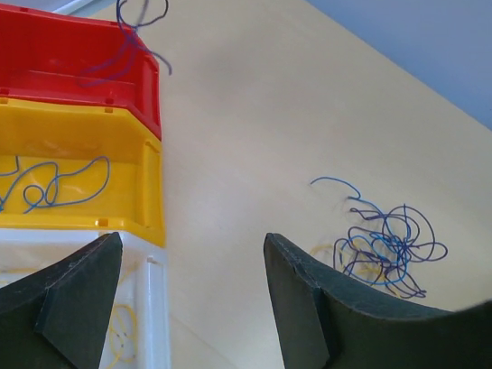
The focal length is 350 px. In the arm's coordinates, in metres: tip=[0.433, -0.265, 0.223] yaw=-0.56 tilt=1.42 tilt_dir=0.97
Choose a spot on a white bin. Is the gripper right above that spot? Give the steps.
White bin: pixel (151, 295)
Spot straight below the gripper: (151, 318)
Gap right in the image ≈ -0.001 m
Gap up in the image ≈ 0.018 m
Image right, in the arm's axes = (cos(yaw), sin(yaw)) = (cos(-0.56), sin(-0.56)) = (0.847, -0.531)
Image up, in the arm's axes = (-sin(yaw), cos(yaw)) = (0.531, 0.847)
Move = gap right × image right + gap up × image up = -0.001 × (0.847, -0.531) + 0.018 × (0.531, 0.847) = (0.009, 0.016) m
Goal = tip + move = (0.433, -0.265) + (0.009, 0.016) = (0.442, -0.249) m
Distance to move = √(0.009² + 0.016²) = 0.018 m
Lined up (within 0.02 m)? 0.018 < 0.02, so yes
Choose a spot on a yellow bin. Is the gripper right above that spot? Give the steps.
Yellow bin: pixel (41, 128)
Spot straight below the gripper: (151, 318)
Gap right in the image ≈ -0.113 m
Gap up in the image ≈ 0.159 m
Image right, in the arm's axes = (cos(yaw), sin(yaw)) = (cos(-0.56), sin(-0.56)) = (0.847, -0.531)
Image up, in the arm's axes = (-sin(yaw), cos(yaw)) = (0.531, 0.847)
Move = gap right × image right + gap up × image up = -0.113 × (0.847, -0.531) + 0.159 × (0.531, 0.847) = (-0.011, 0.195) m
Goal = tip + move = (0.433, -0.265) + (-0.011, 0.195) = (0.422, -0.070) m
Distance to move = √((-0.011)² + 0.195²) = 0.195 m
Lined up (within 0.02 m)? 0.195 ≥ 0.02, so no
